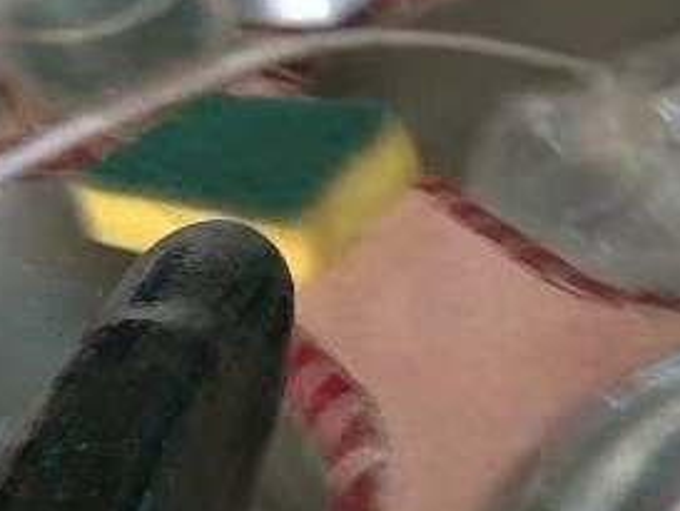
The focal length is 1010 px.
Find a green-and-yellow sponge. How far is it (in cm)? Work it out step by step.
Position in the image: (297, 168)
Opposite edges: (78, 182), (399, 194)
Size in the image = √((399 - 78)² + (194 - 182)²) = 321 px
True size ≈ 10.8 cm
Distance from the camera = focal length × true size / size in the image = 1010 × 10.8 / 321 = 34.0 cm
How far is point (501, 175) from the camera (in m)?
0.482
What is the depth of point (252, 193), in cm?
31.0
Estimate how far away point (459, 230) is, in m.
0.313
